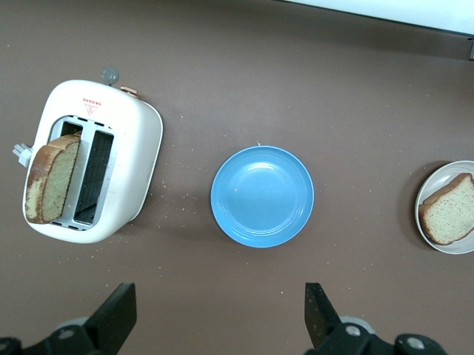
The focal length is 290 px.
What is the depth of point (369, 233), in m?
0.604
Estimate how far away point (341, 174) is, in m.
0.584
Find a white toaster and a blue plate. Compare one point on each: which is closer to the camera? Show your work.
White toaster: at (133, 148), depth ≈ 38.8 cm
Blue plate: at (262, 195), depth ≈ 56.4 cm
Depths: 38.8 < 56.4
Closer: white toaster
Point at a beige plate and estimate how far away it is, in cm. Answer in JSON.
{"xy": [442, 248], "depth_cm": 60.1}
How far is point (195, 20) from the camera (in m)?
0.523
